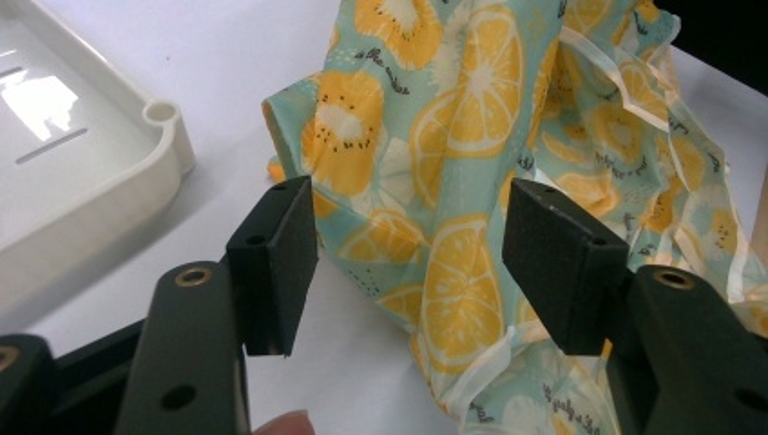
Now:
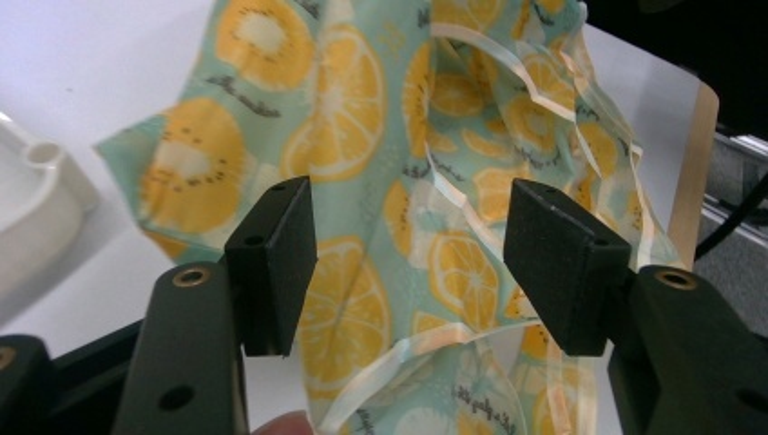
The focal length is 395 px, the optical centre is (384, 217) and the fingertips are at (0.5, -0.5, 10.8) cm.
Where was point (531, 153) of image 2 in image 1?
[614, 161]
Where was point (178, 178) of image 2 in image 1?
[336, 139]
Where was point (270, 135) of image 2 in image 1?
[401, 110]
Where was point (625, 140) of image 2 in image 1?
[717, 156]
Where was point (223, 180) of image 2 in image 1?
[368, 147]
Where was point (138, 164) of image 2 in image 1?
[300, 120]
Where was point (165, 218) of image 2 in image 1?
[323, 176]
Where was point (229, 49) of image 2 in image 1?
[372, 23]
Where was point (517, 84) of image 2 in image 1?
[600, 92]
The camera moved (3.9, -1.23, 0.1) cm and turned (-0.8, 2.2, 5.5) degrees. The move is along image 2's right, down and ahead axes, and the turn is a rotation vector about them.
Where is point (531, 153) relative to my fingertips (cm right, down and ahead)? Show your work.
Same point in image 1: (614, 161)
Lens distortion: small
With the camera's turn undone = (614, 161) rotated by (0.8, -2.2, -5.5) degrees = (588, 136)
Disparity in x = 588 - 531 = 57 px
Pixels from centre = 588 - 384 = 204 px
Depth = (focal length × move right - pixels from centre × move ahead) / disparity = (395 × 3.9 - 204 × 0.1) / 57 = (1540.5 - 20.4) / 57 = 1520.1 / 57 = 26.7 cm
Right of the camera = (x - centre x) × depth / focal length = (531 - 384) × 26.7 / 395 = 9.9 cm
Down from the camera = (y - centre y) × depth / focal length = (153 - 217) × 26.7 / 395 = -4.3 cm
Offset = (right, down, depth) - fingertips = (9.9, -4.3, 26.7) - (0.5, -0.5, 10.8) = (9.4, -3.8, 15.9) cm
Is that point where the fingertips would close? no
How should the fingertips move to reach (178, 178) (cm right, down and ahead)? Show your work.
Same point in image 1: (336, 139)
Lens distortion: small
With the camera's turn undone = (336, 139) rotated by (0.8, -2.2, -5.5) degrees = (313, 139)
Disparity in x = 313 - 178 = 135 px
Pixels from centre = 313 - 384 = -71 px
Depth = (focal length × move right - pixels from centre × move ahead) / disparity = (395 × 3.9 - (-71) × 0.1) / 135 = (1540.5 - (-7.1)) / 135 = 1547.6 / 135 = 11.5 cm
Right of the camera = (x - centre x) × depth / focal length = (178 - 384) × 11.5 / 395 = -6.0 cm
Down from the camera = (y - centre y) × depth / focal length = (178 - 217) × 11.5 / 395 = -1.1 cm
Offset = (right, down, depth) - fingertips = (-6.0, -1.1, 11.5) - (0.5, -0.5, 10.8) = (-6.5, -0.6, 0.7) cm
Is that point where the fingertips would close? no
